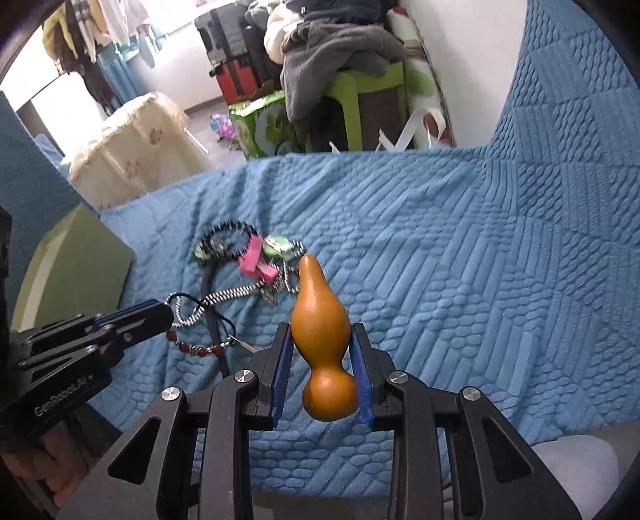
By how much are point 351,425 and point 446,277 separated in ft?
0.456

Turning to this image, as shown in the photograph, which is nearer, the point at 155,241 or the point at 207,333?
the point at 207,333

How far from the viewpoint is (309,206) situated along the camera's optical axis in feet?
0.814

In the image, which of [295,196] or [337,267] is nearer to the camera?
[337,267]

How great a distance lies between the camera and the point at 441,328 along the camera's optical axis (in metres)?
0.167

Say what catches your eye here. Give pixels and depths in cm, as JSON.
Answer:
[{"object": "blue blanket", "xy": [460, 280], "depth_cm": 18.5}]

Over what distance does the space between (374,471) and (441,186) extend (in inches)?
10.86

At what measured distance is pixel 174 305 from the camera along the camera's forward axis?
209 millimetres

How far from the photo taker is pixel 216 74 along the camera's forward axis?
3.514 feet

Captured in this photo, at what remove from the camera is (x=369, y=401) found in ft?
0.230

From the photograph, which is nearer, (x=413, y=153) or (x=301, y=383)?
(x=301, y=383)

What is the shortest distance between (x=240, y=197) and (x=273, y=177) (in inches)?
1.83

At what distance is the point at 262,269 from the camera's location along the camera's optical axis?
20.2cm

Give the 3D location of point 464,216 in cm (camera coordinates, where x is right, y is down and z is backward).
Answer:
(15.1, -5.2, -21.8)

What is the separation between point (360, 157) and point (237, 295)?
21.5 cm

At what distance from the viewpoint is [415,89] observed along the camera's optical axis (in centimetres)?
48.8

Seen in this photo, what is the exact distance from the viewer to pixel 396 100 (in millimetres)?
543

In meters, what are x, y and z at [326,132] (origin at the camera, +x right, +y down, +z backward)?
(0.027, -0.422, -0.689)
